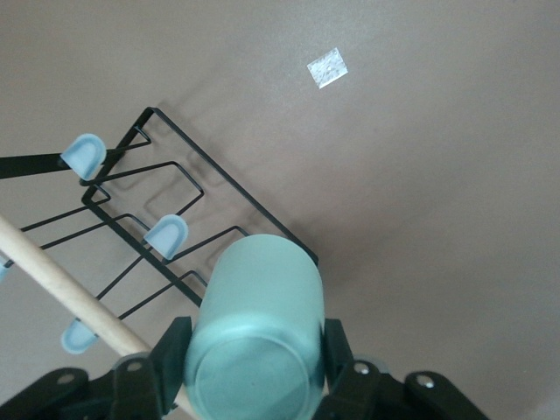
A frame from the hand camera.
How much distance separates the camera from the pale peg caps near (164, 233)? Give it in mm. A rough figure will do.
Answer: 202 millimetres.
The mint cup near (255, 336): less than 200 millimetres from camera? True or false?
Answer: True.
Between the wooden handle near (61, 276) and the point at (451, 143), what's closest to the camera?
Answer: The wooden handle near (61, 276).
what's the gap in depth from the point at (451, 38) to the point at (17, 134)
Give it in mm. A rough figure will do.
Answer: 77 millimetres.
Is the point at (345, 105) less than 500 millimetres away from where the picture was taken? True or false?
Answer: True.
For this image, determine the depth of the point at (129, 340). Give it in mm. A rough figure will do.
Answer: 199 millimetres.
